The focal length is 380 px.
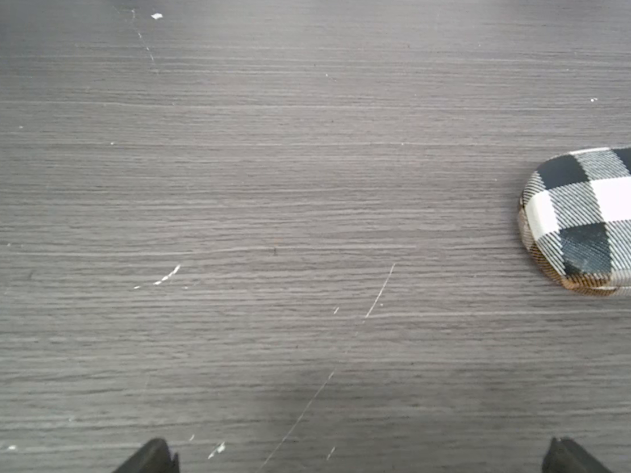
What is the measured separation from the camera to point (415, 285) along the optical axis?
158 millimetres

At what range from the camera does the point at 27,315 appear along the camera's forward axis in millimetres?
169

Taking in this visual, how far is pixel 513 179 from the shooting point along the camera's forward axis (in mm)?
185

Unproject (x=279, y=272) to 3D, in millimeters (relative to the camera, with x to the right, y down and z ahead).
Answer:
(-14, 14, 168)

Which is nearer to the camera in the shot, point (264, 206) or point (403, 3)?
point (264, 206)

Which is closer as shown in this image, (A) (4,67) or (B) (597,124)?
(B) (597,124)

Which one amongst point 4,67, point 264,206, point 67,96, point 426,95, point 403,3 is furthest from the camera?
point 403,3

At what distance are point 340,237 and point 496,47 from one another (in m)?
0.191

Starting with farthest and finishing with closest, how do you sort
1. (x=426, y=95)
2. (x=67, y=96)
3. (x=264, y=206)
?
(x=67, y=96)
(x=426, y=95)
(x=264, y=206)

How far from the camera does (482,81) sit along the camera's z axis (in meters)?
0.235

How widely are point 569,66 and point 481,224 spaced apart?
157 millimetres

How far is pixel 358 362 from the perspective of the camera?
0.467ft

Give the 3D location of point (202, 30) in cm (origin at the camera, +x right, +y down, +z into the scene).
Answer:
(-7.7, -13.6, 28.8)

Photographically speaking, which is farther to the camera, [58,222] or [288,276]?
[58,222]

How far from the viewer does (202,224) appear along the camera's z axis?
186 mm

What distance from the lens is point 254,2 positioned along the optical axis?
12.24 inches

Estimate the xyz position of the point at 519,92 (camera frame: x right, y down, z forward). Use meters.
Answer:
(0.130, -0.085, 0.225)

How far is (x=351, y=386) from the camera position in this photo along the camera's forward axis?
138 mm

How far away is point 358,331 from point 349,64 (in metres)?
0.176

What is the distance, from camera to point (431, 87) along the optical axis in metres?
0.233

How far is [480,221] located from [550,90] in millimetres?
122

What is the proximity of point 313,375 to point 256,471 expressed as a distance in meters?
0.033

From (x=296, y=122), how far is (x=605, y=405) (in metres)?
0.191
